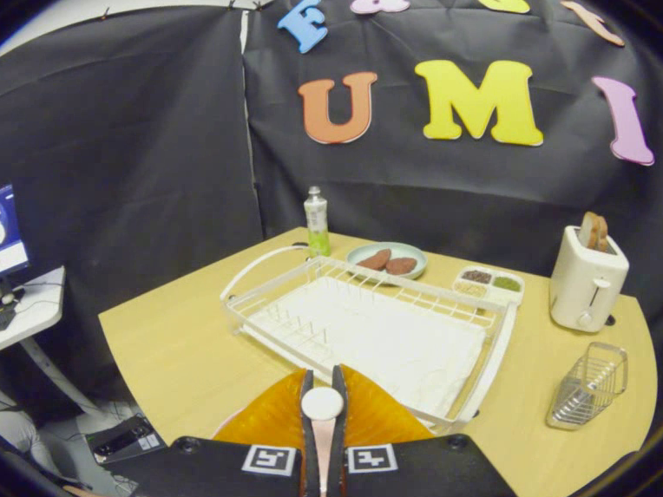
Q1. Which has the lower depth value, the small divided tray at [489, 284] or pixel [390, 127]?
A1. The small divided tray at [489, 284] is nearer the lens.

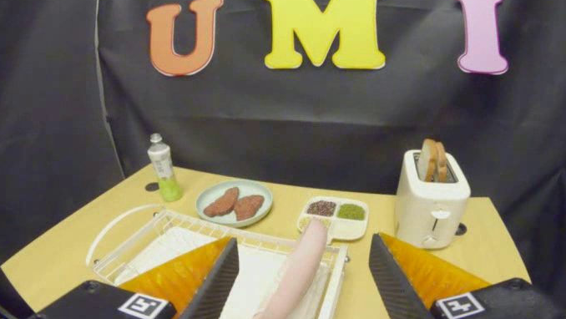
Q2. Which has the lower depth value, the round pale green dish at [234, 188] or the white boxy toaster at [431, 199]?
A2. The white boxy toaster is nearer the lens.

